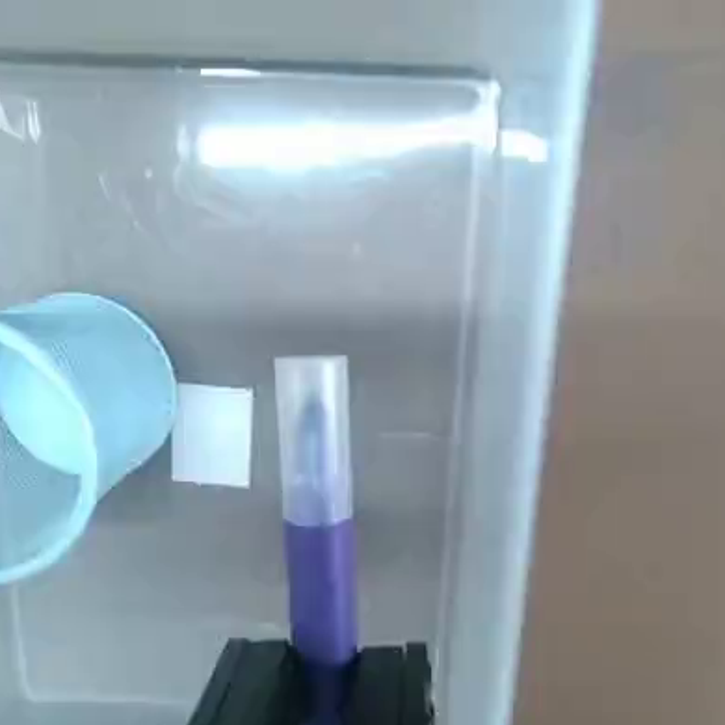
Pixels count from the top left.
With the gripper opened to 20 mm, will the small white label fit between the fingers? Format: JSON

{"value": false}

Checking: how far is the small white label from my camera right now (mm)? Format: JSON

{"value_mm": 321}

